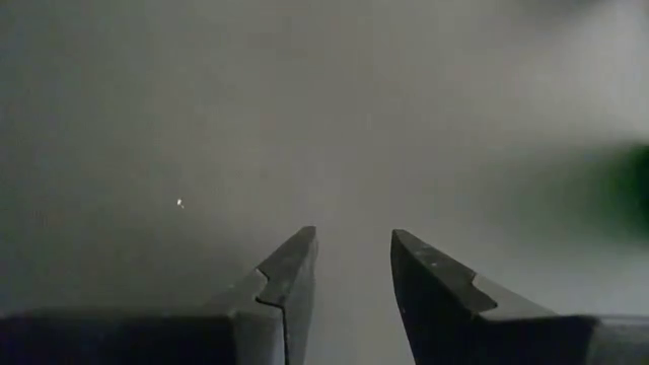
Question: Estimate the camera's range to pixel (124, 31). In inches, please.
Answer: 6.4 inches

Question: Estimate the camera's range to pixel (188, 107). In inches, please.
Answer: 6.6 inches

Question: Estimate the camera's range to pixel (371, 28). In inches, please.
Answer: 8.8 inches

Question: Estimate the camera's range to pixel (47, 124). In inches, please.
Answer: 5.7 inches

